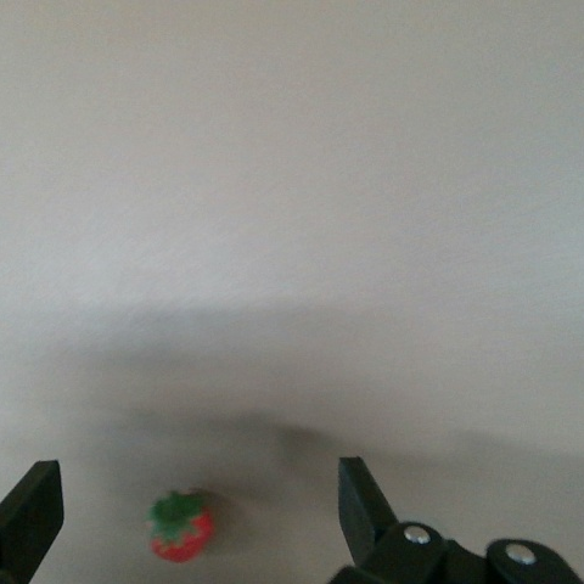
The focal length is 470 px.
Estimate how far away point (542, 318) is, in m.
0.19
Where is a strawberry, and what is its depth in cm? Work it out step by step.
Pixel: (181, 520)
Edges: (152, 526), (212, 526)
Span in the image = 212 - 152 = 60 px
Real span ~ 3.0 cm
Depth = focal length * real span / span in the image = 470 * 3.0 / 60 = 23.5 cm
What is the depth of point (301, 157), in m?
0.22
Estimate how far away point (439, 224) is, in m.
0.20
